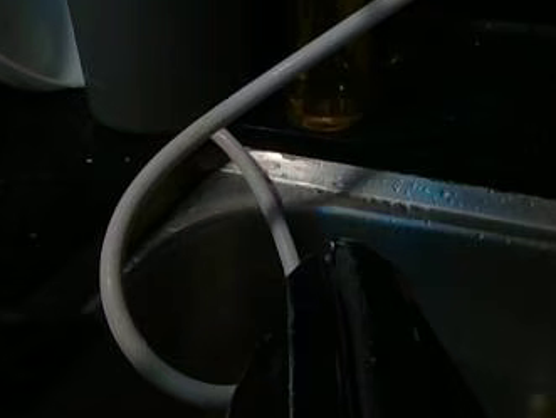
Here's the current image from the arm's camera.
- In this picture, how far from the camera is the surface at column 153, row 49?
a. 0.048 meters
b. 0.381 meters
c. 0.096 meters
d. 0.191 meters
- b
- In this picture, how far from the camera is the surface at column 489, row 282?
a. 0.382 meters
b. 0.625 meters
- a
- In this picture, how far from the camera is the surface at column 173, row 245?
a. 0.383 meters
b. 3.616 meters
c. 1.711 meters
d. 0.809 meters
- a
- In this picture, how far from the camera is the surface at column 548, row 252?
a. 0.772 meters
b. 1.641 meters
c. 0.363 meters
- c
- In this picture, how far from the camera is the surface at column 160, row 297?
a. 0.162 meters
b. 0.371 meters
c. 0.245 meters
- b
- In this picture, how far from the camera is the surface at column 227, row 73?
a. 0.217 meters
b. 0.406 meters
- b
